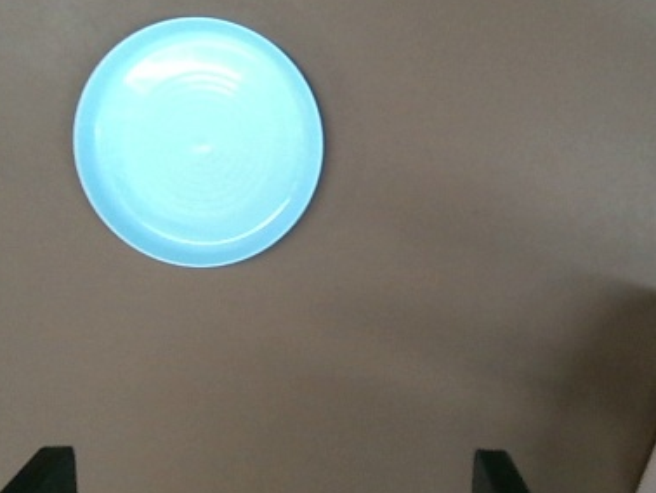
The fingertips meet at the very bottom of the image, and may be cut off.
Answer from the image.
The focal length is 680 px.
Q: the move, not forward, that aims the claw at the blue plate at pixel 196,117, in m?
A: 0.081 metres to the left, 0.119 metres up
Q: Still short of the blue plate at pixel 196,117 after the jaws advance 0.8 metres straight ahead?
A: no
